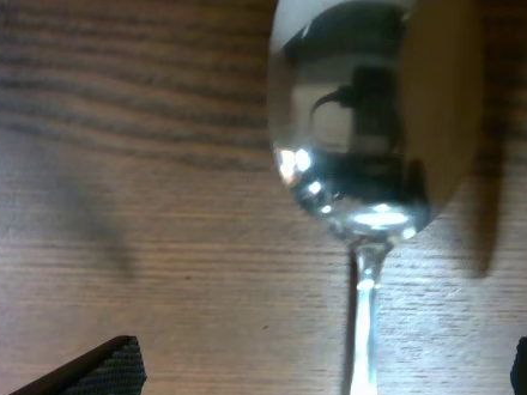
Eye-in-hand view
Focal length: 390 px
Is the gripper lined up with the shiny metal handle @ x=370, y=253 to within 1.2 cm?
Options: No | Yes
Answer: No
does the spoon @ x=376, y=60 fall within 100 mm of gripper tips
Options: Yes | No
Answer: Yes
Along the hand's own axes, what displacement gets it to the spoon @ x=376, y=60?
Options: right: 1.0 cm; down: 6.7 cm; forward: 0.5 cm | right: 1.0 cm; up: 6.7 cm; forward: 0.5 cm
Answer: right: 1.0 cm; up: 6.7 cm; forward: 0.5 cm
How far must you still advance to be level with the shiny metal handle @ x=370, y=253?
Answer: 1.1 cm.
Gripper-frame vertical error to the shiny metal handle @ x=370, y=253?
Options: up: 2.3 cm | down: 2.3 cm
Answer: up: 2.3 cm
